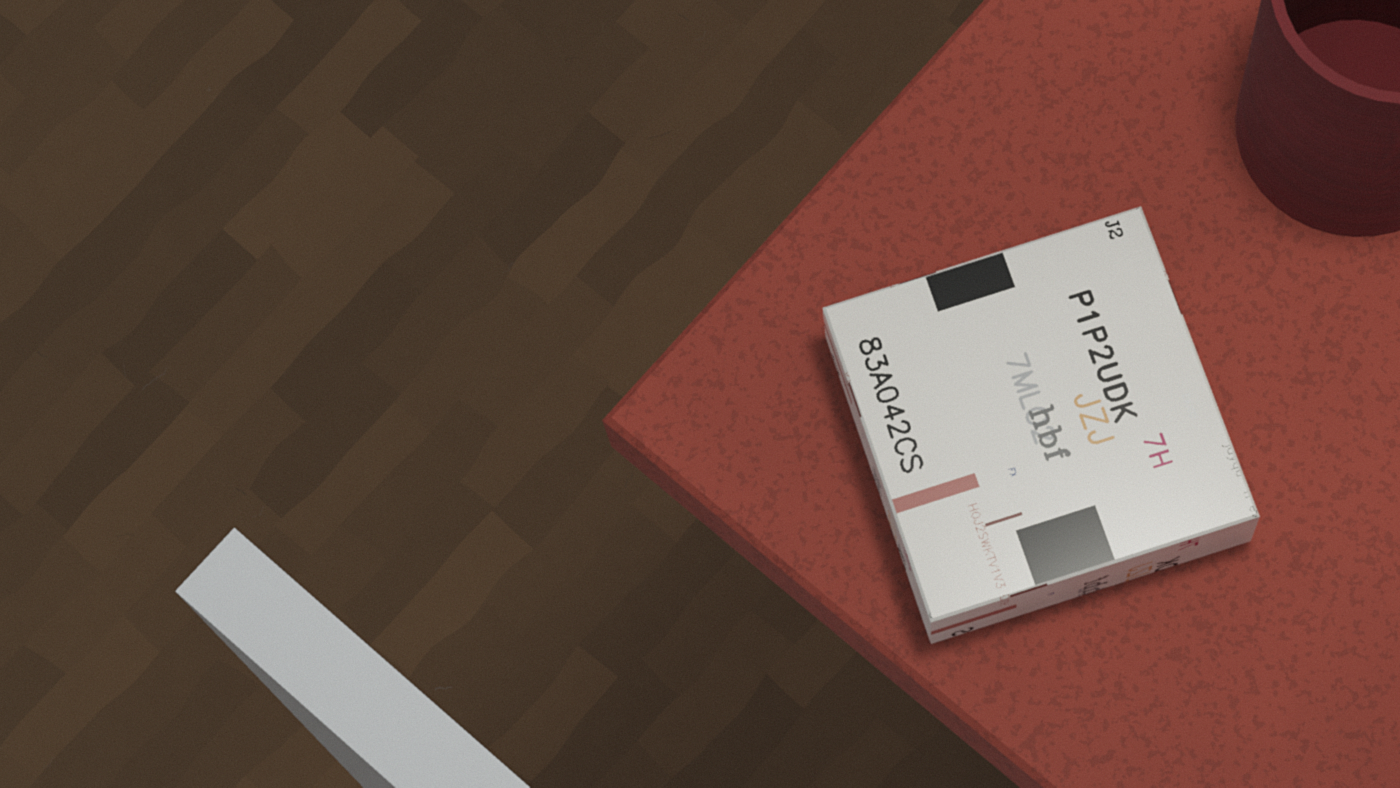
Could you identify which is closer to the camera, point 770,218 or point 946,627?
point 946,627

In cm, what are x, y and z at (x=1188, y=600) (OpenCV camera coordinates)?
(13.2, 5.6, 85.5)

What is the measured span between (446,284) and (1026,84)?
2.419ft

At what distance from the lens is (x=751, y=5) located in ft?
5.381

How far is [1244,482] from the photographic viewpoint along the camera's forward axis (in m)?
0.837

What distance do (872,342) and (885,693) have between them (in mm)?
691

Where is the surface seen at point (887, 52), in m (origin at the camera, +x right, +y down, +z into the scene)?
(0.097, -0.176, 1.627)

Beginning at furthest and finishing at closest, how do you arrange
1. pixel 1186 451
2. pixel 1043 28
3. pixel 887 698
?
pixel 887 698 → pixel 1043 28 → pixel 1186 451

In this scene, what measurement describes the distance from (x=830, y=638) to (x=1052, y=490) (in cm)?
70.4

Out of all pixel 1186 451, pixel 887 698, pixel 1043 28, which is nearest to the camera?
pixel 1186 451

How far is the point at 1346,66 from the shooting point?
894 millimetres

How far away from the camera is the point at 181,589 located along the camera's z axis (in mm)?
736

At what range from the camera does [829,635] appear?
1537mm

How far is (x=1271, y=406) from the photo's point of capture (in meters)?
0.870

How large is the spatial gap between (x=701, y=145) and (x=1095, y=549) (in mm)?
809

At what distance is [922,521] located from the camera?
0.840 meters

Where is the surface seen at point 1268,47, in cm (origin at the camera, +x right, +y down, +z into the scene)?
(14.7, -9.0, 81.9)

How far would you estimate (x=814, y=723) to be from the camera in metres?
1.525

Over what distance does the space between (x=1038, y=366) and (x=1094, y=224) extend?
0.044 meters

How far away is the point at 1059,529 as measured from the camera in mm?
836

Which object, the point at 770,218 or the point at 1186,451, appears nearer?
the point at 1186,451

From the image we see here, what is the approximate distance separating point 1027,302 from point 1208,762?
132 mm
